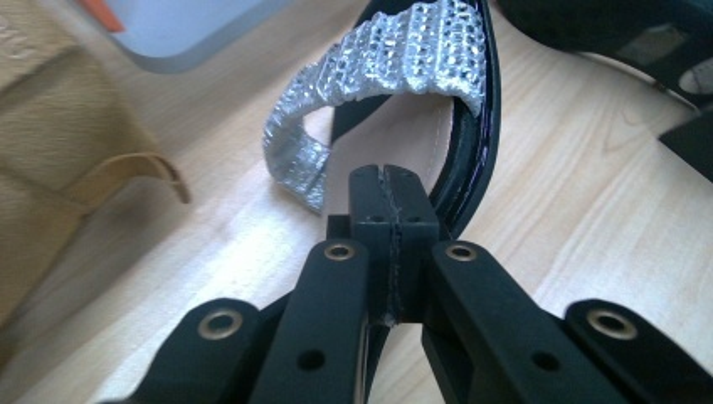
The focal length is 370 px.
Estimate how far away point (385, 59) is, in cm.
9.9
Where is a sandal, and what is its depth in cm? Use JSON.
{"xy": [412, 63], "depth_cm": 9.6}
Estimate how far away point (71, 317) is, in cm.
14.5
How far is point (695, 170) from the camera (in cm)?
21.4
